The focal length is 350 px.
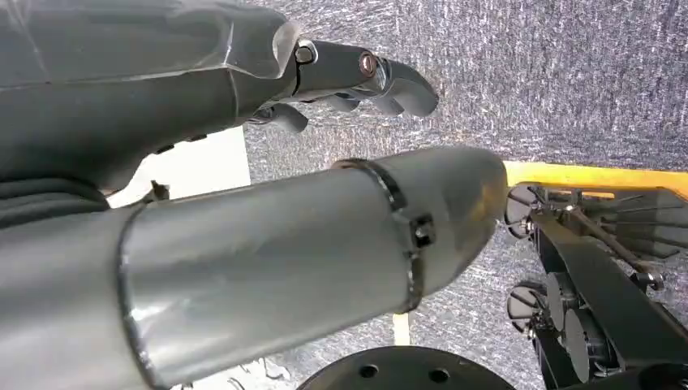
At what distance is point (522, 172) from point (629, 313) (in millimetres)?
309

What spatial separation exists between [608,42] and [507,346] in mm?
486

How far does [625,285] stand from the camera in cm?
26.8

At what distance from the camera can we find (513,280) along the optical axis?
57.6 centimetres

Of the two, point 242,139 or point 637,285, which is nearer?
point 637,285

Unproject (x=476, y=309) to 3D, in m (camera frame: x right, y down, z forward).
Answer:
(0.242, 0.202, 0.635)

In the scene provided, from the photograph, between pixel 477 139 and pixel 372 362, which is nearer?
pixel 372 362

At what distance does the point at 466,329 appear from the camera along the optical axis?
0.659 metres

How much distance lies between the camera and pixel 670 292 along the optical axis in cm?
42.8

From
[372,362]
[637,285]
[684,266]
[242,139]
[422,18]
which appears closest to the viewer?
[372,362]

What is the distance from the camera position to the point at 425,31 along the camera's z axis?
570mm

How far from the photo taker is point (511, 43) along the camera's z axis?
0.489 meters

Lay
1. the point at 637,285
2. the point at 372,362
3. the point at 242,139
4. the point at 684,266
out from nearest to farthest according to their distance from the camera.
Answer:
the point at 372,362, the point at 637,285, the point at 684,266, the point at 242,139

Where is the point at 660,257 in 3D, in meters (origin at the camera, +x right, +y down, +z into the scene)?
(0.381, 0.072, 0.420)

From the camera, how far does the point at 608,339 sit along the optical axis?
23.1 centimetres

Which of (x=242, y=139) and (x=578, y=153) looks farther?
(x=242, y=139)

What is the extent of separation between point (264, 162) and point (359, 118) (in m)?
0.362

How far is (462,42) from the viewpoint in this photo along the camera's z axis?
1.752 feet

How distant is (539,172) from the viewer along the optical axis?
50.2 centimetres

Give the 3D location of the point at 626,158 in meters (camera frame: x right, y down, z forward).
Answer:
(0.350, -0.048, 0.431)

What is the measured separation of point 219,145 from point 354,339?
0.651 metres

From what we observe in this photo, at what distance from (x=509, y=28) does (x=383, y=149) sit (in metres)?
0.288

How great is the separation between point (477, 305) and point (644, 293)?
39.1 cm
